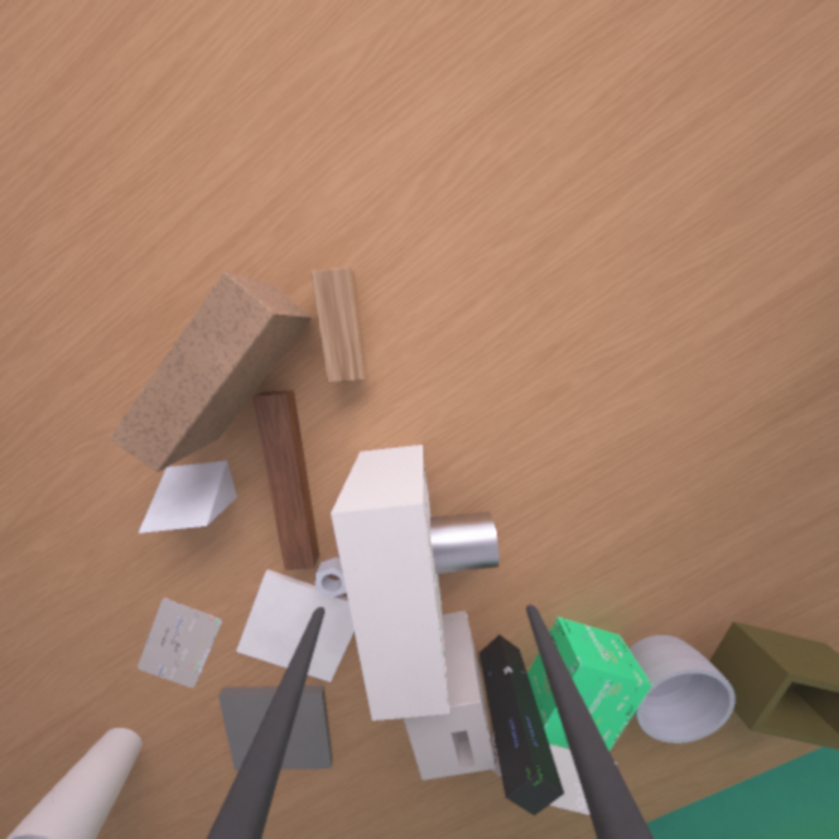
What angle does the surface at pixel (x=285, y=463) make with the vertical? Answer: Roughly 90 degrees
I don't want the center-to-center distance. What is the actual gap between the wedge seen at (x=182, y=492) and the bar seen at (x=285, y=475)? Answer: Roughly 1.4 in
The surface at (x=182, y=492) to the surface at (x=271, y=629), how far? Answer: Roughly 5.8 in
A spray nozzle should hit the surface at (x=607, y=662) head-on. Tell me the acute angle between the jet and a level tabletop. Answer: Roughly 0 degrees
